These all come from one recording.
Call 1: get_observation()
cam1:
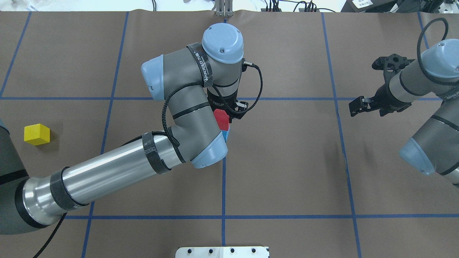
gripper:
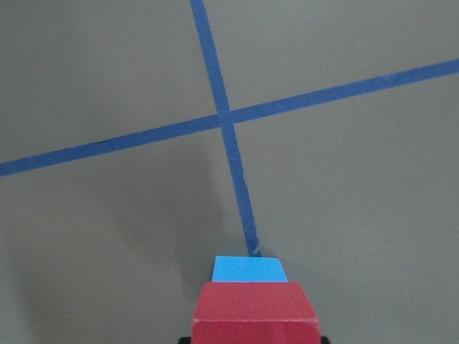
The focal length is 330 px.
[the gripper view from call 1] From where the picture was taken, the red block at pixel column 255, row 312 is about 13.7 cm away.
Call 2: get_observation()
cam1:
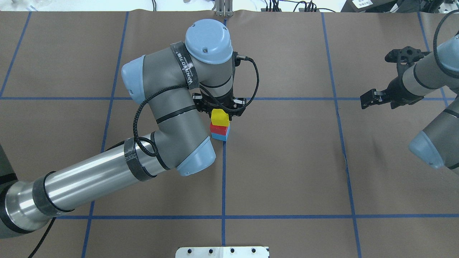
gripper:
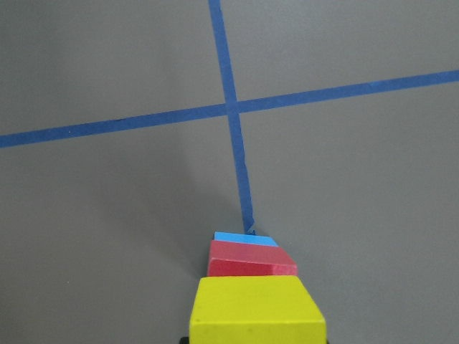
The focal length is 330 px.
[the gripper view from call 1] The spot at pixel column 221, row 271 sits 22.7 cm from the camera.
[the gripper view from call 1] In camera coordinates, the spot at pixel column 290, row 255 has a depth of 26.0 cm.
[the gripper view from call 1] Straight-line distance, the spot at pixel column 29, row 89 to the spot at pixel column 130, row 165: 9.3 cm.
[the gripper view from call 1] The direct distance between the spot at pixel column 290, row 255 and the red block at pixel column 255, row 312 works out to 12.9 cm.
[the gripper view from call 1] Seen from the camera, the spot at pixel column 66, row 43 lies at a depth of 24.5 cm.
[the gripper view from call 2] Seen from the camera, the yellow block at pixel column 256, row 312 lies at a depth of 13.7 cm.
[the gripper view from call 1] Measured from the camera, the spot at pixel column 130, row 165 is 25.3 cm away.
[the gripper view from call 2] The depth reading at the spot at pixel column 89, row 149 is 27.7 cm.
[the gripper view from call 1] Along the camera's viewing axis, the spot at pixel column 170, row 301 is 26.3 cm out.
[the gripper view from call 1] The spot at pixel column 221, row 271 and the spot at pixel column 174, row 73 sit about 14.6 cm from each other.
